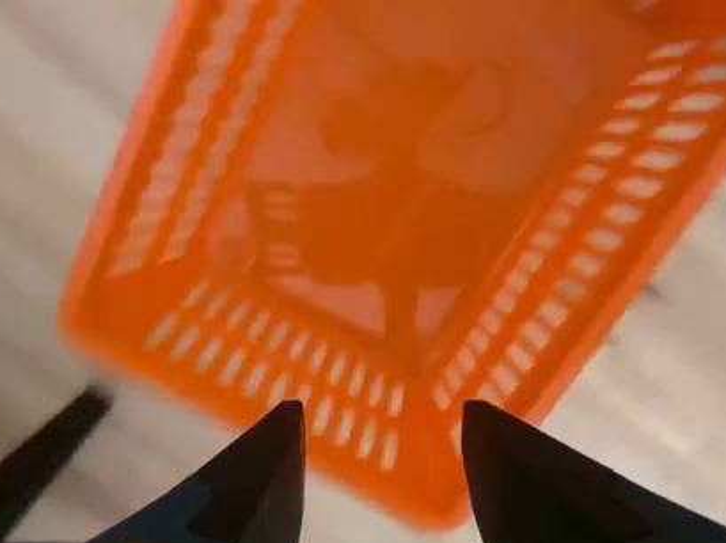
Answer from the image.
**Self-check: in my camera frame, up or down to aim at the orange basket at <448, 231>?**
up

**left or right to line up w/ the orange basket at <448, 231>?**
right

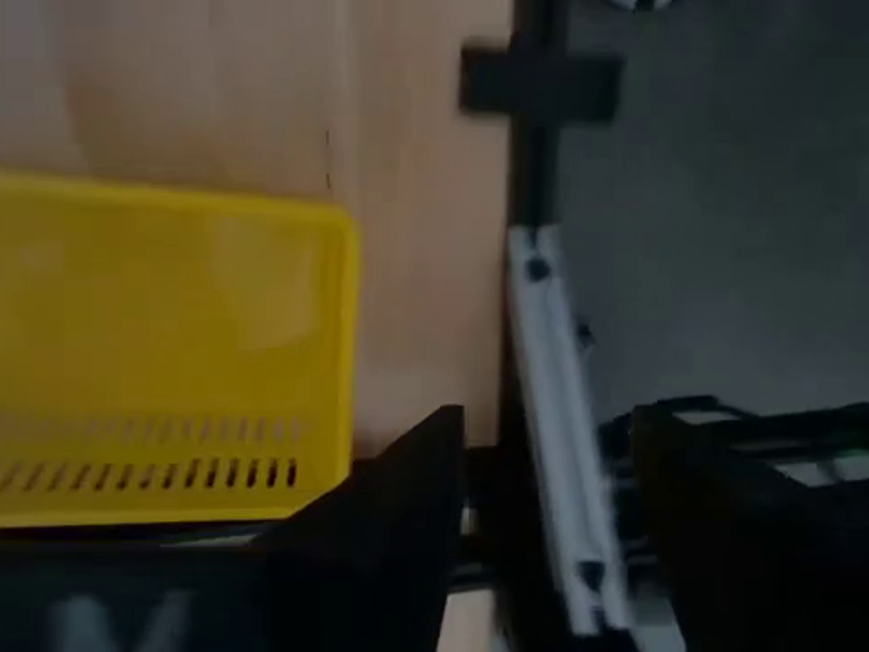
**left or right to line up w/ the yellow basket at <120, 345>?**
left

